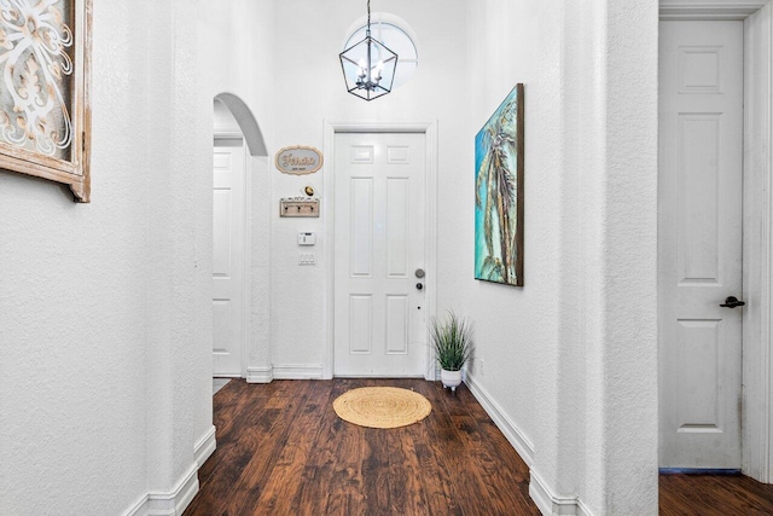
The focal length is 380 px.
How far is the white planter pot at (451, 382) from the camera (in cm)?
308.0
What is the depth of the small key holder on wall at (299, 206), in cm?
336.7
